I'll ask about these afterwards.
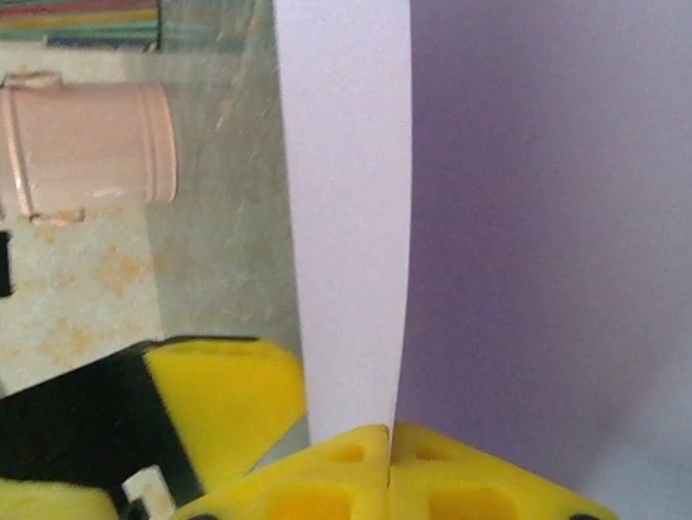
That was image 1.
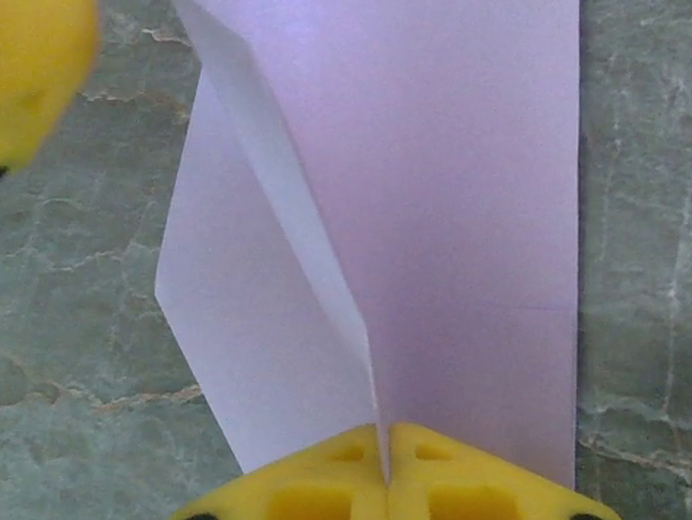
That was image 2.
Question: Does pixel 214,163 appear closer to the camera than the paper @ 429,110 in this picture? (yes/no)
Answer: no

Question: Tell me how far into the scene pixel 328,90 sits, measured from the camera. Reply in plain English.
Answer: From the viewpoint of this photo, pixel 328,90 is 12.4 cm away.

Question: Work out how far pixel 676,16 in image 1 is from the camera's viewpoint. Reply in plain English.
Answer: Relative to the camera, pixel 676,16 in image 1 sits at a depth of 7.4 cm.

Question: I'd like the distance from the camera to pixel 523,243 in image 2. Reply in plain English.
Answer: From where the picture was taken, pixel 523,243 in image 2 is about 9.5 cm away.

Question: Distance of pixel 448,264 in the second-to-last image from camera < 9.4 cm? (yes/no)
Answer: no

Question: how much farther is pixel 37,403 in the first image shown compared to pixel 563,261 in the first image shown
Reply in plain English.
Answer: Subtracting the depth of pixel 563,261 in the first image shown from that of pixel 37,403 in the first image shown gives 8.6 cm.

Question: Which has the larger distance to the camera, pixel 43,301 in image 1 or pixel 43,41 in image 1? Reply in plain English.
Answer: Of the pair pixel 43,301 in image 1 and pixel 43,41 in image 1, the one farther out is pixel 43,301 in image 1.

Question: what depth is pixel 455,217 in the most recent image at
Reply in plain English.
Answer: Pixel 455,217 in the most recent image appears at a camera distance of 10.2 cm.

